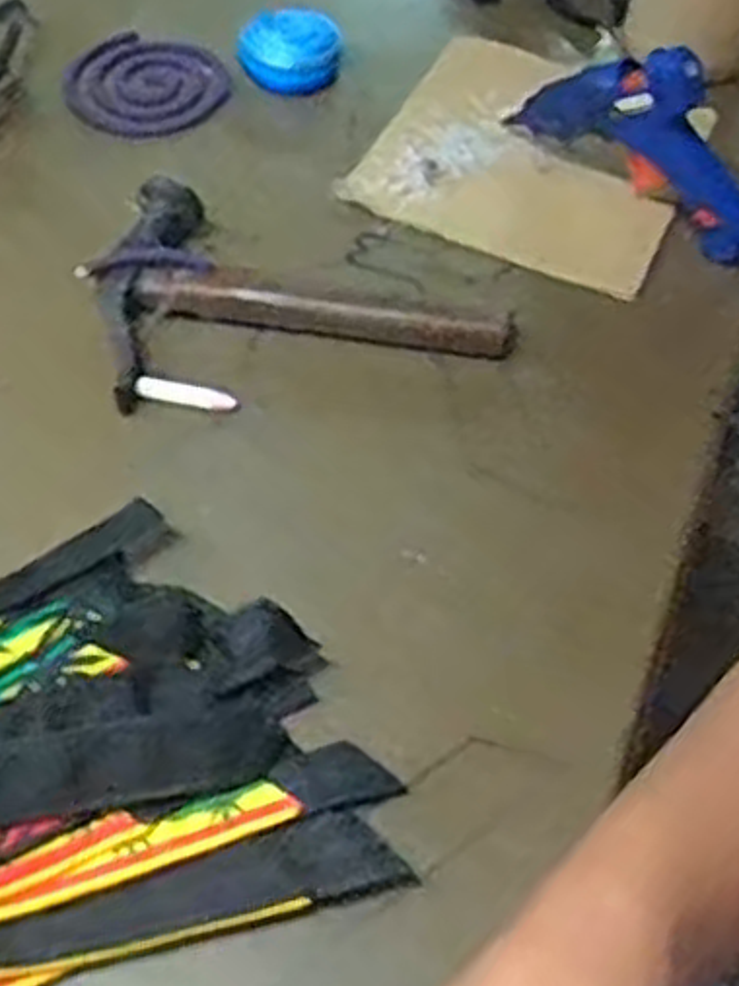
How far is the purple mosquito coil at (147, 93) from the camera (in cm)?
68.3
